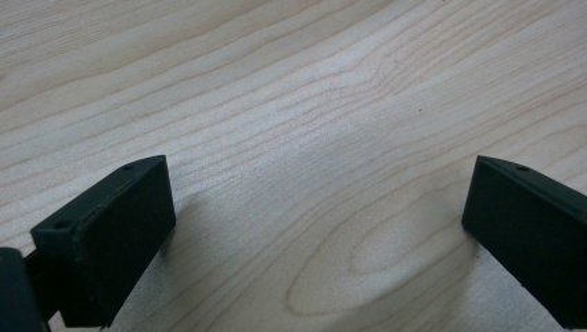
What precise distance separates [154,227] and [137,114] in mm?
84

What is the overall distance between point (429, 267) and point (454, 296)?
1.4 centimetres

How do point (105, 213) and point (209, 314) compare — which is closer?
point (105, 213)

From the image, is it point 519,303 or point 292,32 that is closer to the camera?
point 519,303

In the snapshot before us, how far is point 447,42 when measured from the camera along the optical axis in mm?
171

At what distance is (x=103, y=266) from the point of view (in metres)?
0.066

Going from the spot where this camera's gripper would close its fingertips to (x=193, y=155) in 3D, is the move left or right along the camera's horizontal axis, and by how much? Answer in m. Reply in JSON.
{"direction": "left", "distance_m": 0.057}

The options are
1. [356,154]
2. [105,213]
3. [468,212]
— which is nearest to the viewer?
[105,213]

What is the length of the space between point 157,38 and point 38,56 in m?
0.063

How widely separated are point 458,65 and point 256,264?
0.490ft

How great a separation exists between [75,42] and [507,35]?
0.245 meters

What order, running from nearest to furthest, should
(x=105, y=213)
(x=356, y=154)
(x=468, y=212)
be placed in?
(x=105, y=213)
(x=468, y=212)
(x=356, y=154)

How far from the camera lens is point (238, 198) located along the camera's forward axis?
136mm

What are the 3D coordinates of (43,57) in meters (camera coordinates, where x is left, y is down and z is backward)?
(0.134, -0.059, -0.160)

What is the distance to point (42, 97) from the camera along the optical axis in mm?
151

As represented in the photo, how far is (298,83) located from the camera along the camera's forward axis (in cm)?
15.8

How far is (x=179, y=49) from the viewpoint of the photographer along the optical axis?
0.538 ft

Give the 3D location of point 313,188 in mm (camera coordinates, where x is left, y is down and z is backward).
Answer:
(-9, 10, -138)

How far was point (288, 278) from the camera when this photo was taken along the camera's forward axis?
12.5cm

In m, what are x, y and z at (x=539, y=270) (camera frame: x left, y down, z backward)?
(-0.063, 0.027, -0.076)

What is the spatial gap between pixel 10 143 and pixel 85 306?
12.5 cm

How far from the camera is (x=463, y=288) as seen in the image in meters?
0.125

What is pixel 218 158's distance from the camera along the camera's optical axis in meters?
0.142

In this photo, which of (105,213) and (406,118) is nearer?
(105,213)

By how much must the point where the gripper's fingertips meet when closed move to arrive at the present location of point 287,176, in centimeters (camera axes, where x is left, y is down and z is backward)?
(1.3, -0.3, -2.7)

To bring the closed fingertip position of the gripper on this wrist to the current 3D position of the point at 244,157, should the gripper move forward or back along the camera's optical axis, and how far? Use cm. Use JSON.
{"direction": "forward", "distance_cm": 2.9}

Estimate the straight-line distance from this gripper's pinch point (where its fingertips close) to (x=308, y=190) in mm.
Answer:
25
